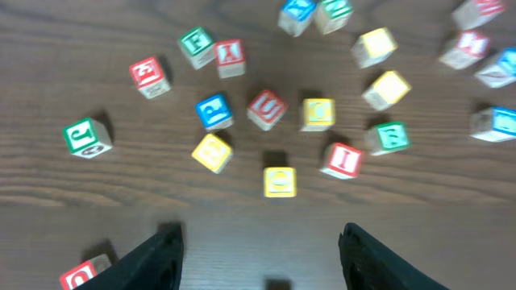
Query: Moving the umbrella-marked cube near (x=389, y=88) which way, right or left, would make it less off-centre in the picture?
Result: left
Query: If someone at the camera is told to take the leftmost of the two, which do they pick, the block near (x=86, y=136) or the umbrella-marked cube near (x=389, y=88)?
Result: the block
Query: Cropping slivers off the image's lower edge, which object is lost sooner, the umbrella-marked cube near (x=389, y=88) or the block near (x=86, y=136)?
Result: the block
